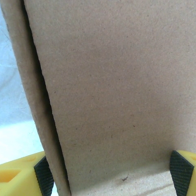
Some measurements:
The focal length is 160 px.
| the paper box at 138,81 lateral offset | right by 12 millimeters |
